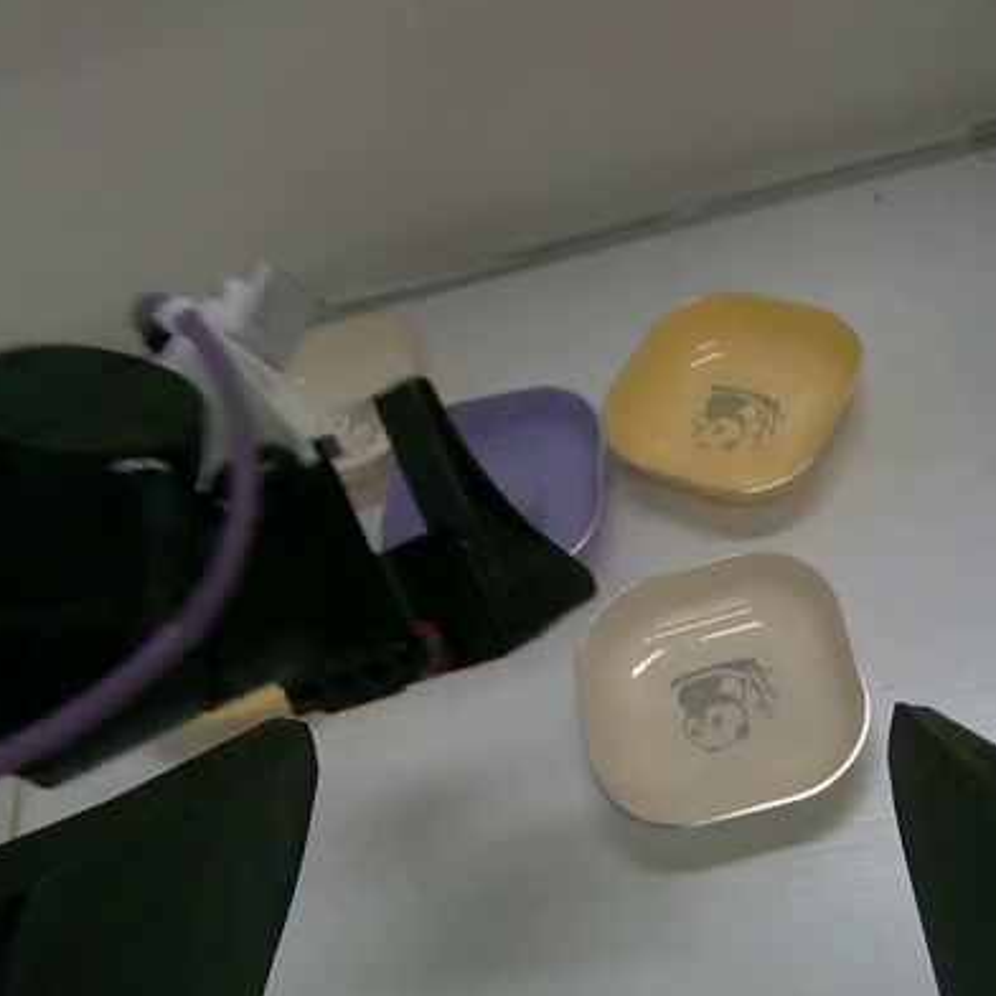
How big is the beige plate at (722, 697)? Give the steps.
Real span ≈ 14.9 cm
Edges: (584, 730), (850, 653)
Apparent span = √((850 − 584)² + (730 − 653)²) = 277 px
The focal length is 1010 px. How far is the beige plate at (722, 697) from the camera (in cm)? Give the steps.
Depth = focal length × real span ÷ apparent span = 1010 × 14.9 ÷ 277 = 54.3 cm
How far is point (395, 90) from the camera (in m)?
0.67
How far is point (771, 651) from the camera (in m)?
0.55
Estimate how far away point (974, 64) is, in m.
0.69
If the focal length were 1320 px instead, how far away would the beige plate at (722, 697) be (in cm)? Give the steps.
Depth = focal length × real span ÷ apparent span = 1320 × 14.9 ÷ 277 = 71.0 cm
